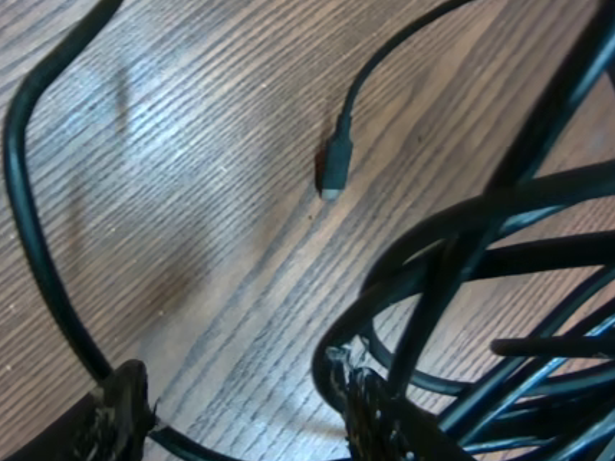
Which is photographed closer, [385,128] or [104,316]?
[104,316]

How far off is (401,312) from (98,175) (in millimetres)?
156

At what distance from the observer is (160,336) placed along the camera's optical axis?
7.76 inches

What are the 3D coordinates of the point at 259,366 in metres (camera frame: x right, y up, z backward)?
(-0.022, -0.062, -0.213)

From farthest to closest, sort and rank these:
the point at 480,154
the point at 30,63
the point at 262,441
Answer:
the point at 480,154 > the point at 262,441 > the point at 30,63

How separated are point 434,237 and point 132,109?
15.4 centimetres

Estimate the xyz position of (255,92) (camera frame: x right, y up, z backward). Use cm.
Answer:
(-2.4, 6.2, -20.9)

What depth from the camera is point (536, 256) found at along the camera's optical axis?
82mm

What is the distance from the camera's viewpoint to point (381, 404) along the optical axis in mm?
77

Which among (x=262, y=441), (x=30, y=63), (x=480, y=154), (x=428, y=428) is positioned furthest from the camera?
(x=480, y=154)

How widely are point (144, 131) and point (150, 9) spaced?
2.07 inches

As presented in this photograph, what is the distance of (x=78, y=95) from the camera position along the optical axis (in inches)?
7.18

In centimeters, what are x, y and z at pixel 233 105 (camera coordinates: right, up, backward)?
(-3.3, 5.6, -20.6)

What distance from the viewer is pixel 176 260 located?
0.199 meters

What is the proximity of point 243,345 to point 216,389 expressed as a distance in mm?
23

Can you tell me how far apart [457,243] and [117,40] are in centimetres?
17.1

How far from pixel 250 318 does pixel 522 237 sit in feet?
0.504

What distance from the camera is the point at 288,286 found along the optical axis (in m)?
0.217

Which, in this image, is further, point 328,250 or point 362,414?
point 328,250

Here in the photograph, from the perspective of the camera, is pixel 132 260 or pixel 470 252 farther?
pixel 132 260

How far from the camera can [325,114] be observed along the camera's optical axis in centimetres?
22.1

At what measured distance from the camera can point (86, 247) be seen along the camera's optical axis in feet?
0.608

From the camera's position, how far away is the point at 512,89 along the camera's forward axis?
258 millimetres
